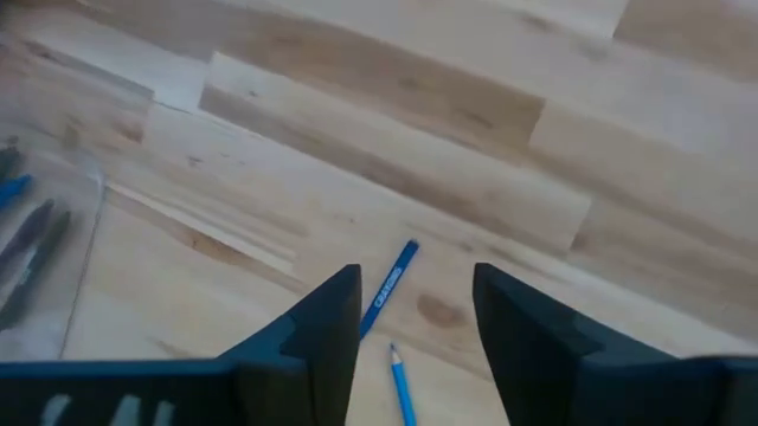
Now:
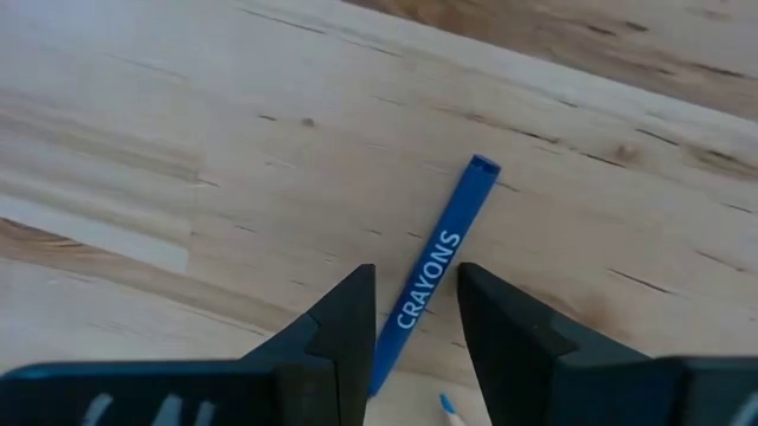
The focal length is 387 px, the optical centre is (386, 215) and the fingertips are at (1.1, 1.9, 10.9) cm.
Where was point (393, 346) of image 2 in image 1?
[371, 316]
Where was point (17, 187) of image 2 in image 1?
[226, 228]
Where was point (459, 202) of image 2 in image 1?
[403, 256]
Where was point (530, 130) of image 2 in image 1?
[431, 233]
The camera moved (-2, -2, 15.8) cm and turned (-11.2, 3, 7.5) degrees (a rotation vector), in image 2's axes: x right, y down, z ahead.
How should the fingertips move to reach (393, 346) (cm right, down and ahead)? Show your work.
Match in image 1: (371, 316)
Lens distortion: small
With the camera's turn undone = (371, 316) rotated by (11.2, -3, -7.5) degrees = (360, 241)
Parallax in y = 241 - 346 = -105 px
Pixels from centre = 241 - 215 = 26 px
Depth = (focal length * move down - pixels from centre * move ahead) / parallax = (387 * (-2) - 26 * 15.8) / (-105) = (-774 - 410.8) / (-105) = -1184.8 / (-105) = 11.3 cm
Right of the camera = (x - centre x) * depth / focal length = (393 - 386) * 11.3 / 387 = 0.2 cm
Down from the camera = (y - centre y) * depth / focal length = (346 - 215) * 11.3 / 387 = 3.8 cm
Offset = (right, down, depth) - fingertips = (0.2, 3.8, 11.3) - (1.1, 1.9, 10.9) = (-0.9, 1.9, 0.4) cm
Between the fingers? no
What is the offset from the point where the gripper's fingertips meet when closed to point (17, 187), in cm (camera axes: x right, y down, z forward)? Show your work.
Match in image 1: (226, 228)
Lens distortion: small
With the camera's turn undone = (226, 228) rotated by (11.2, -3, -7.5) degrees = (199, 174)
Parallax in x = 199 - 17 = 182 px
Pixels from centre = 199 - 386 = -187 px
Depth = (focal length * move right - pixels from centre * move ahead) / parallax = (387 * (-2) - (-187) * 15.8) / 182 = (-774 - (-2954.6)) / 182 = 2180.6 / 182 = 12.0 cm
Right of the camera: about -11.6 cm
Down from the camera: about -0.9 cm
Offset = (right, down, depth) - fingertips = (-11.6, -0.9, 12.0) - (1.1, 1.9, 10.9) = (-12.7, -2.8, 1.1) cm
Between the fingers? no
